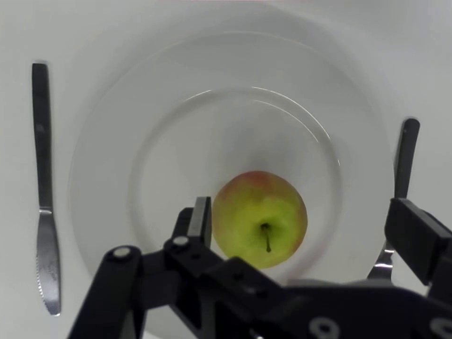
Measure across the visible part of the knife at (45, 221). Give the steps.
Actual size ≈ 20.4 cm
Edges: (38, 62), (50, 314)
Size in the image = sqrt((50 - 38)^2 + (314 - 62)^2) = 252 px
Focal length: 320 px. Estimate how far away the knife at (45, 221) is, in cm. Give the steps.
Depth = focal length * actual size / size in the image = 320 * 20.4 / 252 = 25.9 cm
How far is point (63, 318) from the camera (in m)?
0.273
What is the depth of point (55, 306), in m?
0.269
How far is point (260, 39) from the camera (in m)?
0.260
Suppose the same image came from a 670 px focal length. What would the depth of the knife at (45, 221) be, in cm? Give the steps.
Depth = focal length * actual size / size in the image = 670 * 20.4 / 252 = 54.2 cm
